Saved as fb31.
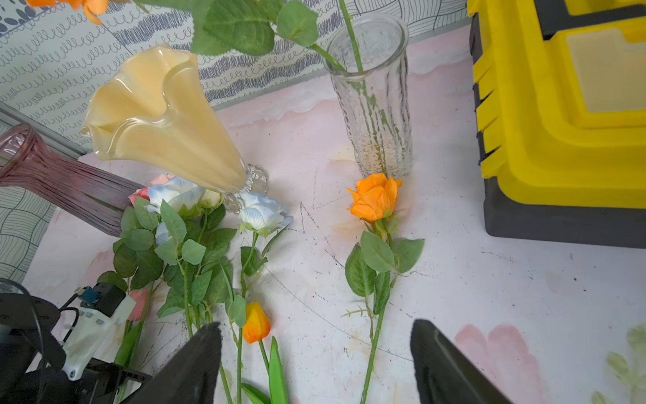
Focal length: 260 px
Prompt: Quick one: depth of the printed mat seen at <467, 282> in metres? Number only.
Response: 0.310

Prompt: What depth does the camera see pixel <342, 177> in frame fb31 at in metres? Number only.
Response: 0.416

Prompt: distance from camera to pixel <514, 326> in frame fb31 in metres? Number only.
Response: 0.282

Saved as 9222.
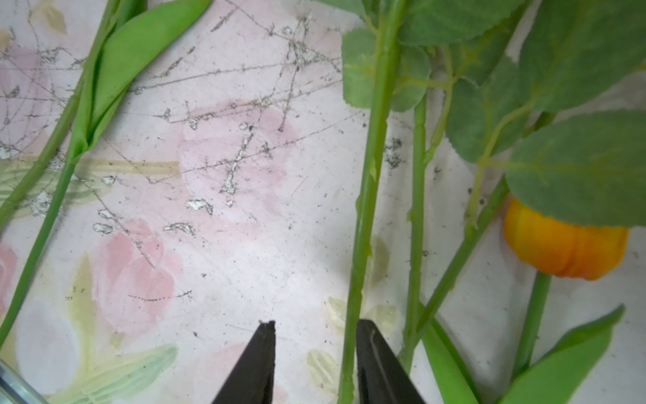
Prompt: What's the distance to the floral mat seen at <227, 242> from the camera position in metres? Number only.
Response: 0.148

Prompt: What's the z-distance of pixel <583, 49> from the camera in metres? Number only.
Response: 0.082

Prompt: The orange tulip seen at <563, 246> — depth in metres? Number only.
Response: 0.093

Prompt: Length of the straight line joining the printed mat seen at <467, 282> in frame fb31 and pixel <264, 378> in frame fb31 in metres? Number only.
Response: 0.271

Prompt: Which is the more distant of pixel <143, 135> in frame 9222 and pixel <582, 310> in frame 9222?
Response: pixel <143, 135> in frame 9222

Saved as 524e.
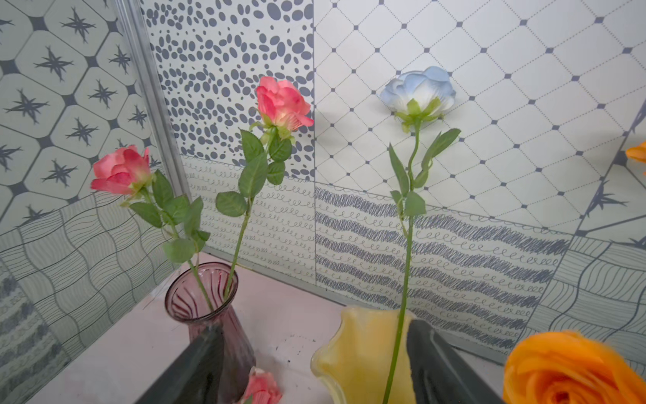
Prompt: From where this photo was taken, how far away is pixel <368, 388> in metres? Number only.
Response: 0.337

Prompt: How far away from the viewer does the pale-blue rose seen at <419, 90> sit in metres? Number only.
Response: 0.322

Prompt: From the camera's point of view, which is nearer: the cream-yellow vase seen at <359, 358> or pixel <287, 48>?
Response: cream-yellow vase seen at <359, 358>

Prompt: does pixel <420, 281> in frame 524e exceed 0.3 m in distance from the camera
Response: yep

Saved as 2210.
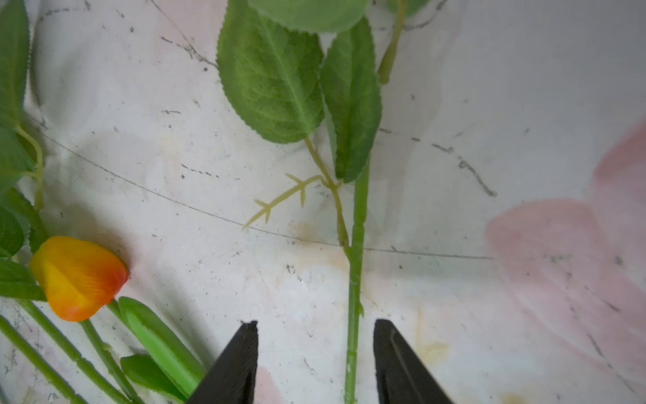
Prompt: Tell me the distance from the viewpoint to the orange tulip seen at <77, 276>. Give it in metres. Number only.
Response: 0.130

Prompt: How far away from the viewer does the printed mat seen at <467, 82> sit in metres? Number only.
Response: 0.092

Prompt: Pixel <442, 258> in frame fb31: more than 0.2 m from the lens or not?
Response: yep

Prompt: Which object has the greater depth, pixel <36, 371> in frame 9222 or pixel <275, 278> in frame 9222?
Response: pixel <36, 371> in frame 9222

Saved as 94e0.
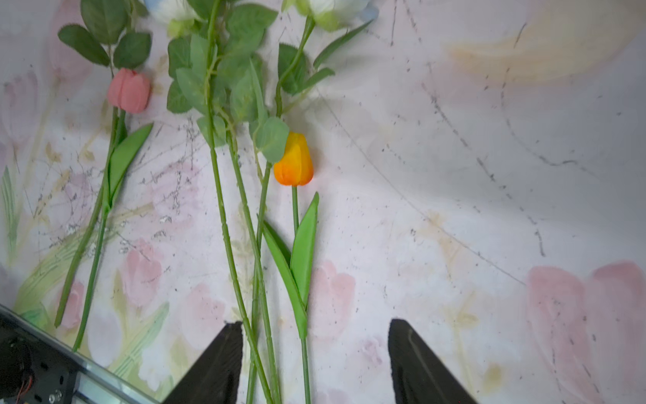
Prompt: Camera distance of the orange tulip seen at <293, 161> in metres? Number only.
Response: 0.217

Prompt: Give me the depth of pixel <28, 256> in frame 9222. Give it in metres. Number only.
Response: 0.178

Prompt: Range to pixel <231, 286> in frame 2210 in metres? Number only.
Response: 0.141

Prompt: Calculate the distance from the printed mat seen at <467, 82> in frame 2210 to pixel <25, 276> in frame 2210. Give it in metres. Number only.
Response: 0.227

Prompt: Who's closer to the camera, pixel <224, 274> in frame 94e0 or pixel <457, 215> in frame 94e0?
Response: pixel <457, 215> in frame 94e0

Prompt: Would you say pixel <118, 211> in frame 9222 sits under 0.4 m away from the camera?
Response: yep

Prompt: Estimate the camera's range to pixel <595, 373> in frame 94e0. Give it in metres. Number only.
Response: 0.196

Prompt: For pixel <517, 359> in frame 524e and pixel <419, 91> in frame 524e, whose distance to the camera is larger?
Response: pixel <419, 91> in frame 524e

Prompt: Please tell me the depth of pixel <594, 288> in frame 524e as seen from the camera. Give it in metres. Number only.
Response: 0.420

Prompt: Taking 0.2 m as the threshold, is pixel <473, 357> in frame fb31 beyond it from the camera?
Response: yep

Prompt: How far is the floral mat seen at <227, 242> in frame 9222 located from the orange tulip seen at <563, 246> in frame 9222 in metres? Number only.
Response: 0.149

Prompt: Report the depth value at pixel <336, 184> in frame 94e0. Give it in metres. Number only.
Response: 0.239

